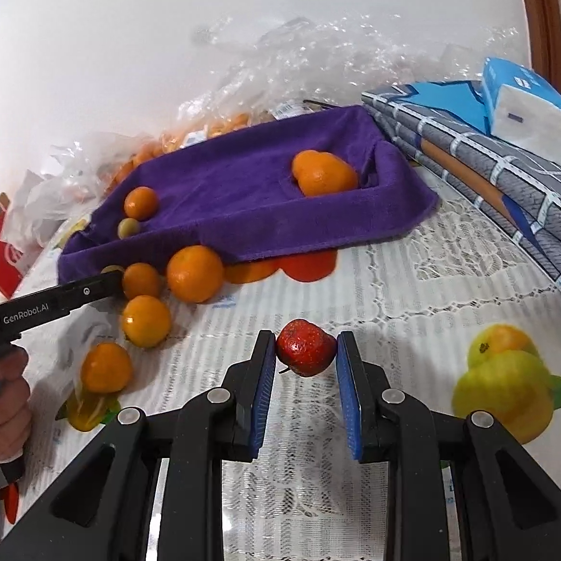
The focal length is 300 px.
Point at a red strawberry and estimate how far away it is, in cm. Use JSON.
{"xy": [306, 348], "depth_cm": 11.3}
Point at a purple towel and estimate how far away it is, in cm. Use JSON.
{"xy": [229, 194], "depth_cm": 28.9}
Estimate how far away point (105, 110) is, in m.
0.469
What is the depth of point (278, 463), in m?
0.108
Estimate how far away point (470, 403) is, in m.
0.106
